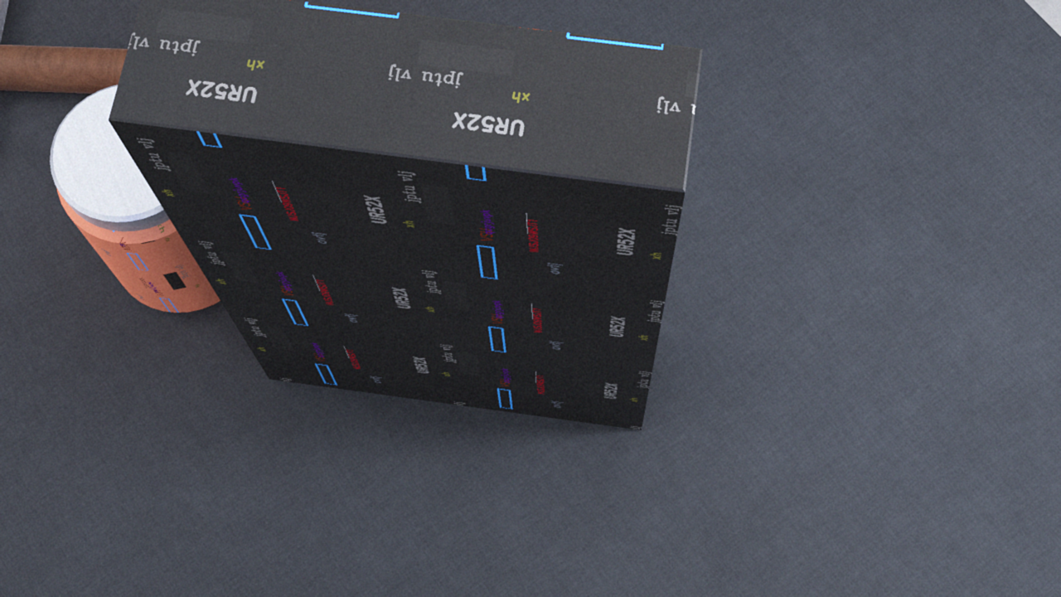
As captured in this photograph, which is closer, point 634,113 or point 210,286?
point 634,113

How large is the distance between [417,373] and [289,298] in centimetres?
9.8

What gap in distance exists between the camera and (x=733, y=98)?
814mm

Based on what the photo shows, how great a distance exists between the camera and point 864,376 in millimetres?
756

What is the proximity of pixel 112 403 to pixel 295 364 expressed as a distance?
0.11 meters

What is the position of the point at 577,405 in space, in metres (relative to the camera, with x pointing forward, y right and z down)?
(0.724, 0.023, 0.053)

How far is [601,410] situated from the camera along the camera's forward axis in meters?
0.73

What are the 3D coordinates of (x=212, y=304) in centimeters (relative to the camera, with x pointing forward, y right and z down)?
(77.1, -16.6, 0.3)

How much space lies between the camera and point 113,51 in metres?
0.81

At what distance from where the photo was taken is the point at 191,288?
0.74 metres

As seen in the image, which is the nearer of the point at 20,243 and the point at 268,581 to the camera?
the point at 268,581

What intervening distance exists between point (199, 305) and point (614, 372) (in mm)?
233

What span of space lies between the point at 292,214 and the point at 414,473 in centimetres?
23.2

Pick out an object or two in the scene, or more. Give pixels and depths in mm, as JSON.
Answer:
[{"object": "box", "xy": [420, 196], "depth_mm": 513}]

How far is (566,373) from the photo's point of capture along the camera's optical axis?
2.225 ft

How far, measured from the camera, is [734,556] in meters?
0.73

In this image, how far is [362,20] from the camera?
50.3 centimetres

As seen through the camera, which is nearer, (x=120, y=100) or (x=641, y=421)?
(x=120, y=100)
